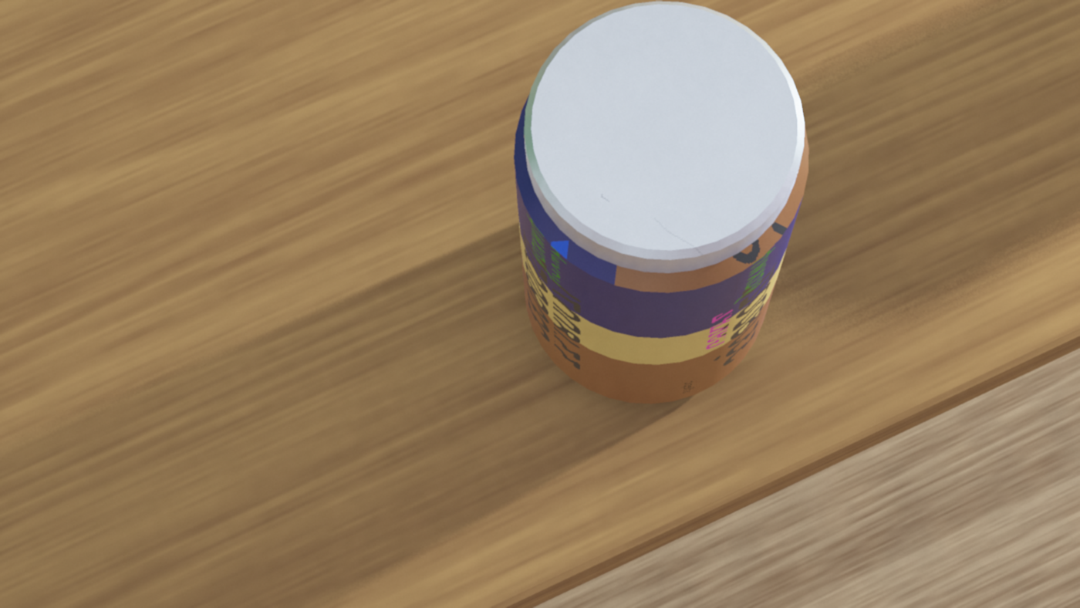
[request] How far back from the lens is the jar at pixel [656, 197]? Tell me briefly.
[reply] Approximately 51.3 centimetres.
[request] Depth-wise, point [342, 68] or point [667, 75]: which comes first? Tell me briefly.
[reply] It looks like point [667, 75] is nearer.
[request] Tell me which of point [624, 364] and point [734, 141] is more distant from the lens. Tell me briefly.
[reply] Probably point [624, 364].
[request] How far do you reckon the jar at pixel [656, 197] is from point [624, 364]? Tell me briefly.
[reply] Straight line: 9.8 centimetres.
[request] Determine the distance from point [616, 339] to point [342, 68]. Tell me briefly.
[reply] It's about 17.5 centimetres.
